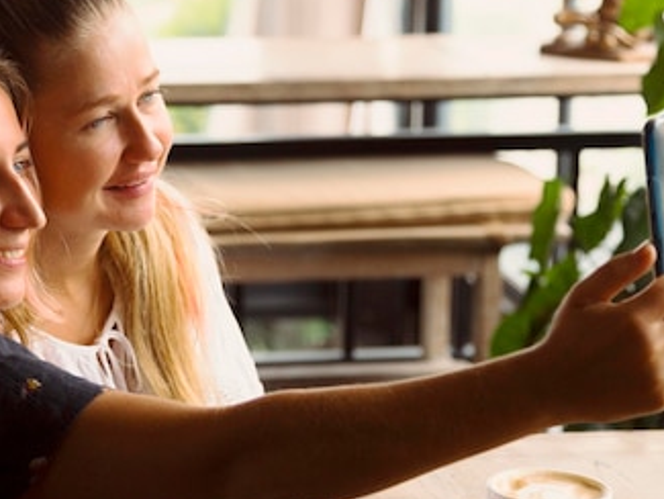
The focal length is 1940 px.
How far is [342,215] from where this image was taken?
3.64 m

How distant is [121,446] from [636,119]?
333 centimetres

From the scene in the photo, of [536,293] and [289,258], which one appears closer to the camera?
[536,293]

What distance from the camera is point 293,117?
532 cm

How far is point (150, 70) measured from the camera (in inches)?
70.6

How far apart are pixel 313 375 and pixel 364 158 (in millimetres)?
455

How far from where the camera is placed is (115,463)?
1237mm

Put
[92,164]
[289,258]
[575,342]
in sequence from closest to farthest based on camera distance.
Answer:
[575,342] < [92,164] < [289,258]

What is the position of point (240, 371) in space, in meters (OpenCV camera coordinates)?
(-0.09, 0.12, 1.93)

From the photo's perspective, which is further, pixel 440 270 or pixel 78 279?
pixel 440 270

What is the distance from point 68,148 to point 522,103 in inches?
141

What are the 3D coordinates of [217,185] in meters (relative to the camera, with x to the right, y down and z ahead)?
(-0.22, -0.12, 3.70)

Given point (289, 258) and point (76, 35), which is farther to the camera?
point (289, 258)

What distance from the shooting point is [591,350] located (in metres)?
1.18

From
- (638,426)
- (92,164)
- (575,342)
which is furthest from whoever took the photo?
(638,426)

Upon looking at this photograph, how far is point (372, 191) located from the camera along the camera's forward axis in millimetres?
3684

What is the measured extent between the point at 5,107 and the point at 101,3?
28 cm

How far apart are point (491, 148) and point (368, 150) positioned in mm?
401

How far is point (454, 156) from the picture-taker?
3.97 meters

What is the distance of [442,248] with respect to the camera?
374 centimetres

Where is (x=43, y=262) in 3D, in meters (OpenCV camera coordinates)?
(-0.27, 0.01, 1.81)

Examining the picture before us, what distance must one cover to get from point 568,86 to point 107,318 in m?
2.17

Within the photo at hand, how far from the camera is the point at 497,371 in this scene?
46.9 inches
